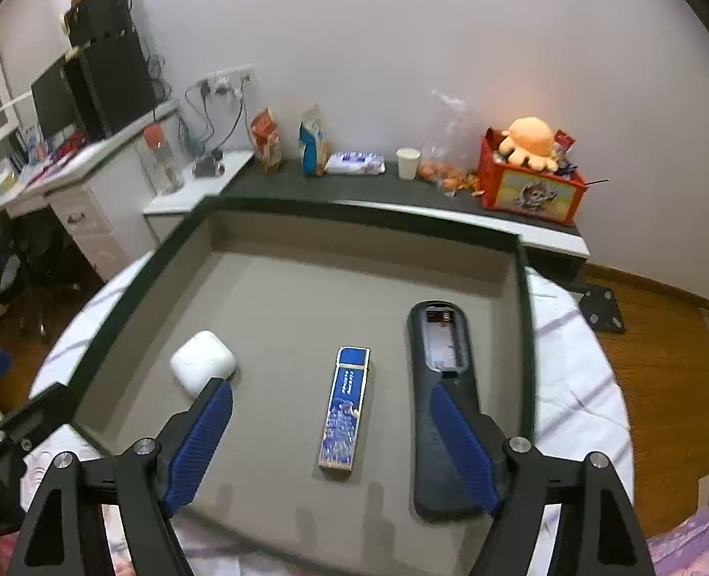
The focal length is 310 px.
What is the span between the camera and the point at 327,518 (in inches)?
5.61

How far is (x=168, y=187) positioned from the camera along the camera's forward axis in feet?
3.043

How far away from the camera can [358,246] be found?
26.4 cm

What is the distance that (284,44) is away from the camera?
2.497 ft

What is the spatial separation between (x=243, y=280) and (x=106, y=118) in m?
0.977

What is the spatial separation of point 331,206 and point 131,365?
211 millimetres

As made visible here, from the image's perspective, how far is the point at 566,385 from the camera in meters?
0.188

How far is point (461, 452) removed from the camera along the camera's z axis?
3.18 inches

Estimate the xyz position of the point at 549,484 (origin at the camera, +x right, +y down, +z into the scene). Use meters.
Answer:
(0.052, 0.049, 0.057)

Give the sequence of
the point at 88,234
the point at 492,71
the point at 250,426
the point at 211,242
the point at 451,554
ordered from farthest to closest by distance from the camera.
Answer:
the point at 88,234 > the point at 492,71 > the point at 211,242 > the point at 250,426 > the point at 451,554

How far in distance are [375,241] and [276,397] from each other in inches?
5.71

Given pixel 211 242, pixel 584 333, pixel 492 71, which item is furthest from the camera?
pixel 492 71

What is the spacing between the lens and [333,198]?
2.948 feet

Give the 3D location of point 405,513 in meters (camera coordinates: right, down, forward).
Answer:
(0.033, 0.129, 0.143)

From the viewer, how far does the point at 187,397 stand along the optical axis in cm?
19.2

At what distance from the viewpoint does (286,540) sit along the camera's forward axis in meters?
0.133

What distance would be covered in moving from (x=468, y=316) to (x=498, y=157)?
0.777 meters

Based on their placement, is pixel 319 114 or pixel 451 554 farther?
pixel 319 114

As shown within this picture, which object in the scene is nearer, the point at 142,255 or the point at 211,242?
the point at 211,242

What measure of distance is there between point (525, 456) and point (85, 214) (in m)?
1.149

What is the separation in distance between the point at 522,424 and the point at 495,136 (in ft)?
3.064

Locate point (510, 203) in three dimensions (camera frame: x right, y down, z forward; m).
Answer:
(0.476, -0.258, 0.836)

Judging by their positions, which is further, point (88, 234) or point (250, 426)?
point (88, 234)
